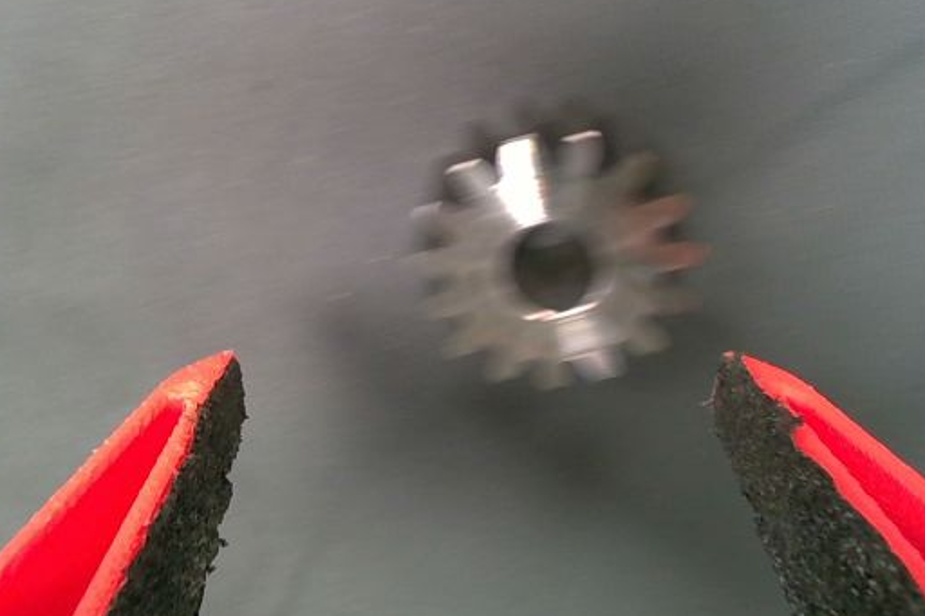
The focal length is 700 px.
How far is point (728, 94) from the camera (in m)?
0.116
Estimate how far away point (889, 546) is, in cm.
6.4
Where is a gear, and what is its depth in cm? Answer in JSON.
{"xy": [551, 252], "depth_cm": 12.4}
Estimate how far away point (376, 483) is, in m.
0.155
